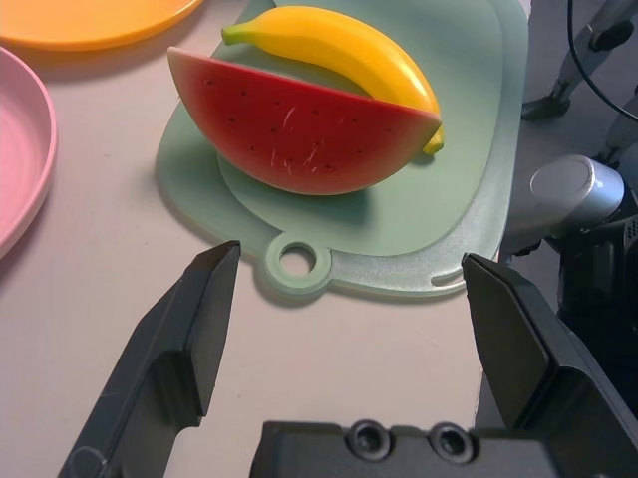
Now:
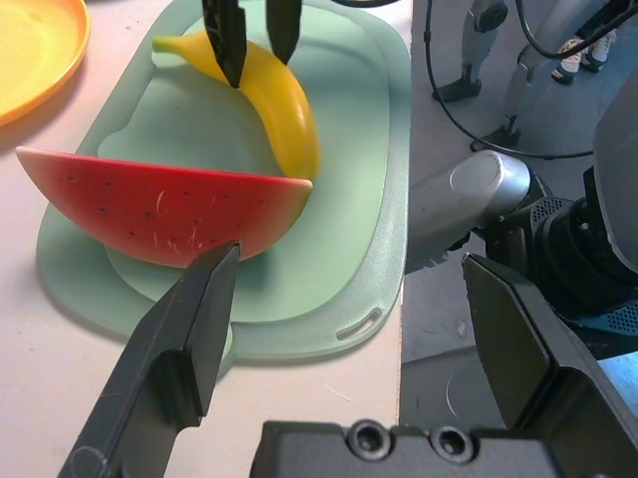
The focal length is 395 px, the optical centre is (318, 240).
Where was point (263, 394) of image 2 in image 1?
[353, 322]
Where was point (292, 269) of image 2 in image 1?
[392, 213]
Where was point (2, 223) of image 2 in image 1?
[129, 132]
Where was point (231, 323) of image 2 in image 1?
[331, 251]
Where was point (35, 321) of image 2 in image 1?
[150, 219]
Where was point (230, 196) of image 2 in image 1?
[358, 120]
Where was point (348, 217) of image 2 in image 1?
[451, 175]
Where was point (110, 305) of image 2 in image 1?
[218, 215]
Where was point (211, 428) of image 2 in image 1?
[300, 342]
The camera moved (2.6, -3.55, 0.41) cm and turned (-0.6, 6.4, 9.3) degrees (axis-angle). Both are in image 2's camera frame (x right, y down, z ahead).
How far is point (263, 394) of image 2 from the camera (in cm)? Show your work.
In image 1: (353, 322)
Lens distortion: small
With the camera's turn undone = (353, 322) rotated by (0.6, -6.4, -9.3) degrees = (321, 314)
Disparity in y = 314 - 394 = -80 px
Pixels from centre = 314 - 240 = 74 px
Depth = (focal length * move down - pixels from centre * move ahead) / disparity = (395 * (-3.55) - 74 * 0.41) / (-80) = (-1402.25 - 30.34) / (-80) = -1432.59 / (-80) = 17.9 cm
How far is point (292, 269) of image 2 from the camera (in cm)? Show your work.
In image 1: (392, 213)
Lens distortion: small
With the camera's turn undone = (392, 213) rotated by (0.6, -6.4, -9.3) degrees = (342, 201)
Disparity in y = 201 - 269 = -68 px
Pixels from centre = 201 - 240 = -39 px
Depth = (focal length * move down - pixels from centre * move ahead) / disparity = (395 * (-3.55) - (-39) * 0.41) / (-68) = (-1402.25 - (-15.99)) / (-68) = -1386.26 / (-68) = 20.4 cm
